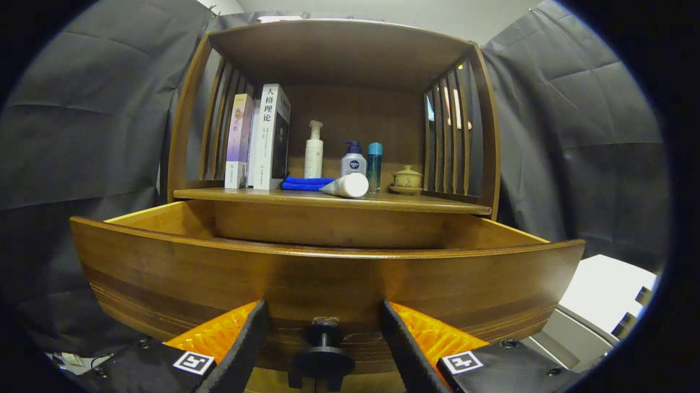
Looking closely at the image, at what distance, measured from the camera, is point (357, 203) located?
12.70 inches

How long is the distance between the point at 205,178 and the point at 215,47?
1.161ft

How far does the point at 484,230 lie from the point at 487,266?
0.206m

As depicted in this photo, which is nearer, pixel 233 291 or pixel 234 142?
pixel 233 291

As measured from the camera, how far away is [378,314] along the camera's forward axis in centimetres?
13.9

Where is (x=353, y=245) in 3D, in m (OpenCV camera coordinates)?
(0.008, 0.109, 0.447)

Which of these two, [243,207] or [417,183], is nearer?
[243,207]

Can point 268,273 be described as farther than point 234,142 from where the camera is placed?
No

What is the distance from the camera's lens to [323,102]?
67.0cm

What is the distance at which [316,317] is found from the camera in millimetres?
135

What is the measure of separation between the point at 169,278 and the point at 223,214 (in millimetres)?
317

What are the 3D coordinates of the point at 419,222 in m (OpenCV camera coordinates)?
(0.141, 0.058, 0.457)

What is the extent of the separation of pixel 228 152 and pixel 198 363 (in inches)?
18.39

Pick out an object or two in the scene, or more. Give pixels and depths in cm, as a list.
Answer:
- folded blue cloth (298,181): 50.4 cm
- blue-capped bottle (353,160): 56.4 cm
- wooden drawer (187,278): 12.5 cm
- countertop stand upright books (266,137): 45.2 cm
- white pump bottle (313,150): 56.1 cm
- small lidded cup (407,179): 59.5 cm

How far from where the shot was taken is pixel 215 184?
0.453m

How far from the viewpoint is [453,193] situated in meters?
0.491

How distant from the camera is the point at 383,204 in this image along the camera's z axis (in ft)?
1.068

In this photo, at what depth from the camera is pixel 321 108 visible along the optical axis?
0.670 m
